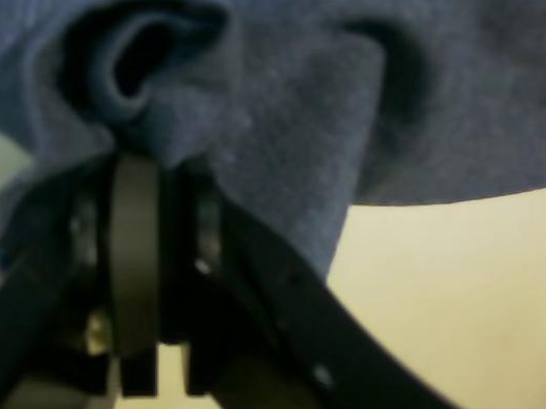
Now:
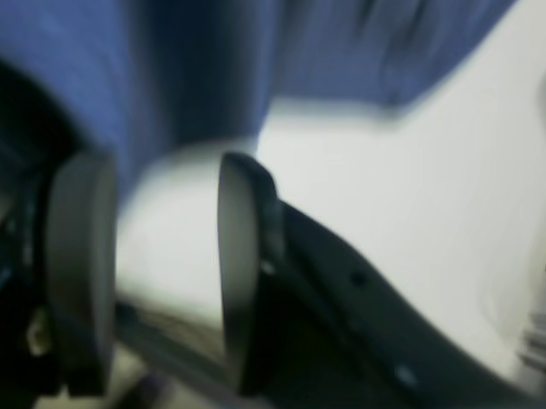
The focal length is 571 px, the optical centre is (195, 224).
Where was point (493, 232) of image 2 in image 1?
out of view
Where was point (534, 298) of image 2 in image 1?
out of view
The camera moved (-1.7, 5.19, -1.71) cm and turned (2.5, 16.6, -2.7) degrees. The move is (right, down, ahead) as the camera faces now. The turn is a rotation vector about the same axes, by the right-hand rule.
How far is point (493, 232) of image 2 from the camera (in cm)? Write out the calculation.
In image 1: out of view, so can't triangulate
Depth by eye ≈ 35.4 cm
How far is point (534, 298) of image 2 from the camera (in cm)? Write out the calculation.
In image 1: out of view, so can't triangulate
Depth by eye ≈ 47.0 cm
